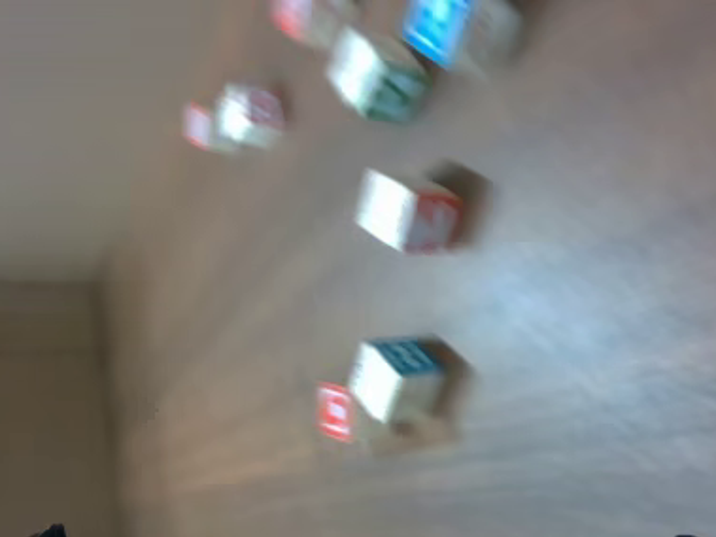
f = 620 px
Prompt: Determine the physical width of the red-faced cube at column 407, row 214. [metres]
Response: 0.032 m

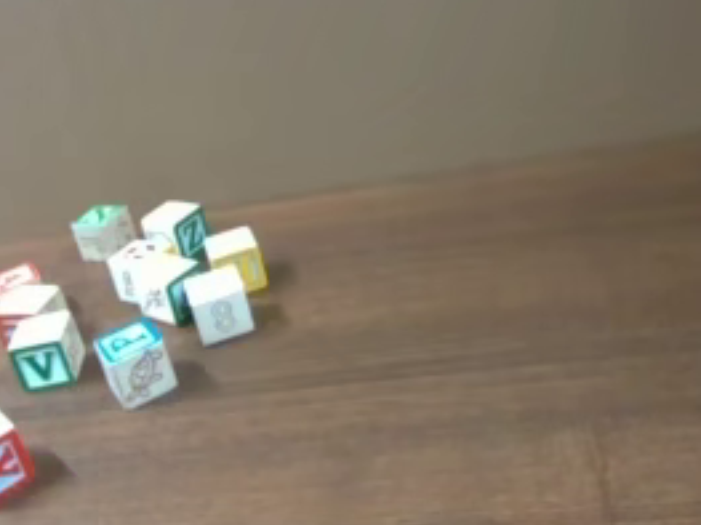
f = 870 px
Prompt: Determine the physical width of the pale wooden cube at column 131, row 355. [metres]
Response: 0.031 m

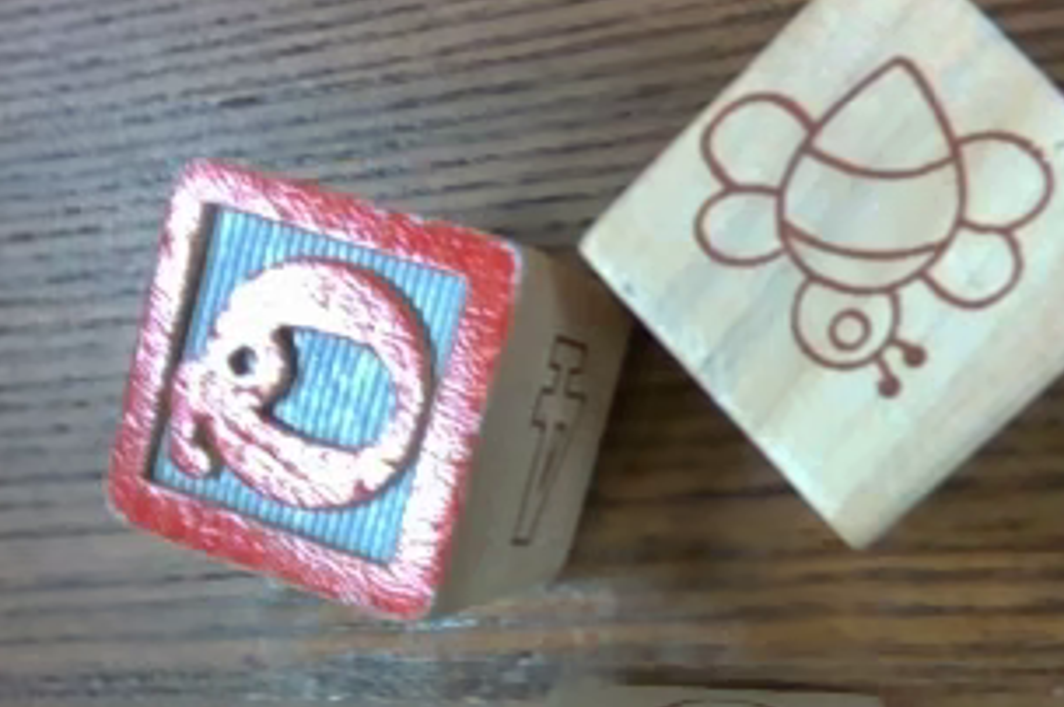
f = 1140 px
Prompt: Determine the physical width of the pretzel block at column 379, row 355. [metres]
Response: 0.039 m

